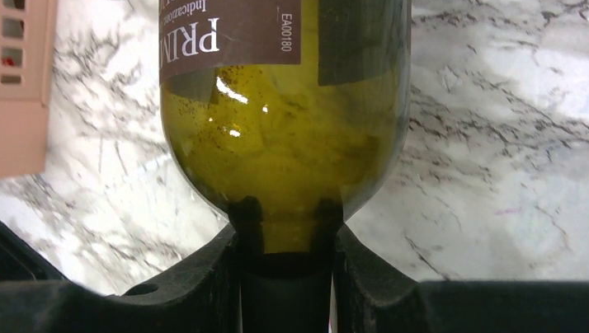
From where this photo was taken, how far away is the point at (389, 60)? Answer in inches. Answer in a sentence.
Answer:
From where the picture was taken, the point at (389, 60) is about 3.5in away.
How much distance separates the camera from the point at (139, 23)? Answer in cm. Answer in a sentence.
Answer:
From where the picture was taken, the point at (139, 23) is about 24.4cm away.
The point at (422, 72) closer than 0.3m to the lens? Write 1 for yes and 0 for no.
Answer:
1
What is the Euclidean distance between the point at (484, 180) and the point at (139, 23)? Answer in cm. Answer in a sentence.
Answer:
Taking depth into account, the point at (484, 180) and the point at (139, 23) are 23.2cm apart.
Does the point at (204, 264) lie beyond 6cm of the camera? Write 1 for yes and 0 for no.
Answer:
1
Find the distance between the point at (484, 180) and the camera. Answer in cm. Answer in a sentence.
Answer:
The point at (484, 180) appears at a camera distance of 16.0cm.
